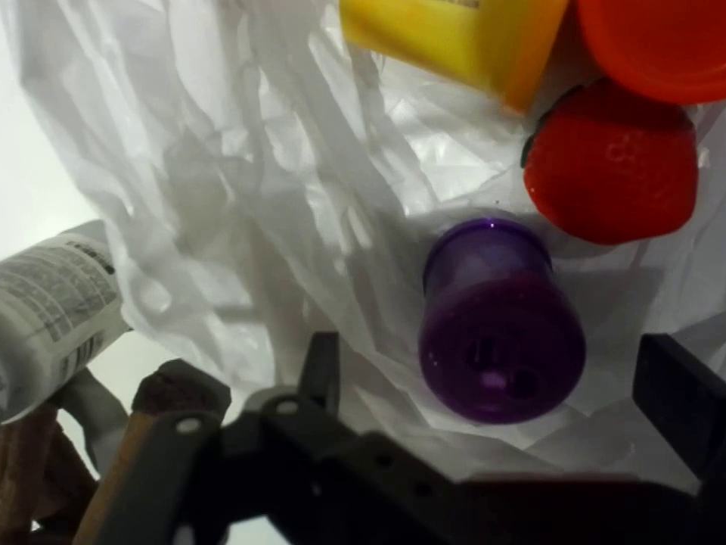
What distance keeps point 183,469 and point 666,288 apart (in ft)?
0.54

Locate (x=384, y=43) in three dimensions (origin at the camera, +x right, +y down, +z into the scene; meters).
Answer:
(0.006, -0.060, 0.147)

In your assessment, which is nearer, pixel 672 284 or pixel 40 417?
pixel 672 284

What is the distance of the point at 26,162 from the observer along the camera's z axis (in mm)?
216

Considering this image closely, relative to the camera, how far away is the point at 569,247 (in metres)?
0.19

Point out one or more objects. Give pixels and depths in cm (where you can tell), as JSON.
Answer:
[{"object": "white bottle", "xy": [41, 319], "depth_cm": 17.7}, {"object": "yellow tub", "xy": [454, 38], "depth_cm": 13.5}, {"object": "plastic bag", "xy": [200, 173]}, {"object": "purple tub", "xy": [502, 348], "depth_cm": 14.9}]

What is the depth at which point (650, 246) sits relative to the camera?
18.2 cm

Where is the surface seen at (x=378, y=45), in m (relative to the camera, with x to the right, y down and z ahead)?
(0.004, -0.061, 0.150)

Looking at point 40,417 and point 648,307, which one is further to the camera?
point 40,417

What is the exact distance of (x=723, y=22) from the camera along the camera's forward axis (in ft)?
0.38

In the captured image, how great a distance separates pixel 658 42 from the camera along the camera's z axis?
0.12m

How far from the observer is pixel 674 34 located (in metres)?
0.12

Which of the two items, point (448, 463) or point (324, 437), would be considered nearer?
point (324, 437)

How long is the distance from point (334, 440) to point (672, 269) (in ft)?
0.47

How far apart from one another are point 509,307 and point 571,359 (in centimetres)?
2.3

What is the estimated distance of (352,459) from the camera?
9.1 cm

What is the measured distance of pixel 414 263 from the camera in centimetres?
19.7

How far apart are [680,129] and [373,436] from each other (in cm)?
10.9
